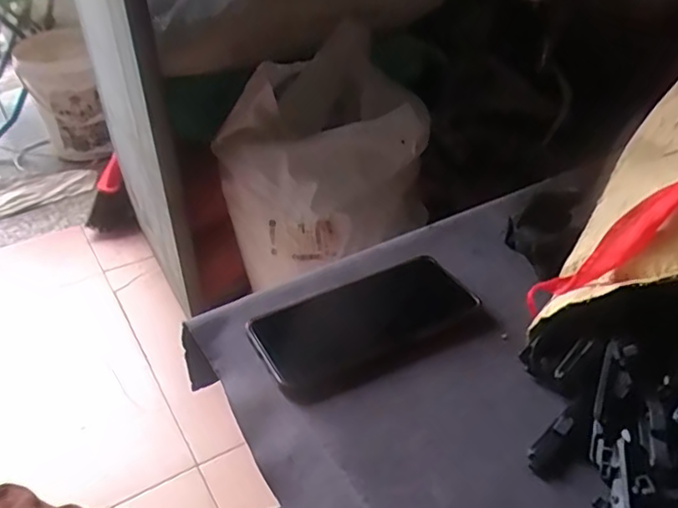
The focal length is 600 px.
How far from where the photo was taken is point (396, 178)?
1.00 m

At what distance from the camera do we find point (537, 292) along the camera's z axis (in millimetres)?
446

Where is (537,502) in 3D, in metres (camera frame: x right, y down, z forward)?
(0.112, 0.140, 0.341)

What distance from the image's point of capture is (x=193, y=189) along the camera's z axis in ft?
3.58

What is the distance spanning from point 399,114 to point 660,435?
734 mm

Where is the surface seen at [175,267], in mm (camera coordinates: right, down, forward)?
(-302, 26, 1120)

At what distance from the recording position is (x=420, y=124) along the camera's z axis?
1009mm

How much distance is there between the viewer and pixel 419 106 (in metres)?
1.01

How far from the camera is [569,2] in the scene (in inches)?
46.25

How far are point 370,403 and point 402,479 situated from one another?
0.188 feet

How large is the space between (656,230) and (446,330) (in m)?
0.15

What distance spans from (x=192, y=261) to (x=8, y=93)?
3.561ft

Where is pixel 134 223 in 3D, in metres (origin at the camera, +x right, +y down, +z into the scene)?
(-0.479, -0.071, 1.413)

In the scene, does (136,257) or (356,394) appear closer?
(356,394)

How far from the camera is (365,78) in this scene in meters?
1.10

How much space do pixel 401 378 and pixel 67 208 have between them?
127.7 cm

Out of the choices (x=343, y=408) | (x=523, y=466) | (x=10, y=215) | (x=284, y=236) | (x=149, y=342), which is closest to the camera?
(x=523, y=466)

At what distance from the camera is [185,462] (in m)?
0.97

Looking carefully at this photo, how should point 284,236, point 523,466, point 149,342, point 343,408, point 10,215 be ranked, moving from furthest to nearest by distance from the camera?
point 10,215 > point 149,342 > point 284,236 > point 343,408 > point 523,466

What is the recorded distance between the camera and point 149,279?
4.348ft

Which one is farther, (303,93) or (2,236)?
(2,236)

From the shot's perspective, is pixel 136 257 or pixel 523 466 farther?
pixel 136 257

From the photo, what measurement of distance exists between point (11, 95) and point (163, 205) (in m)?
1.05
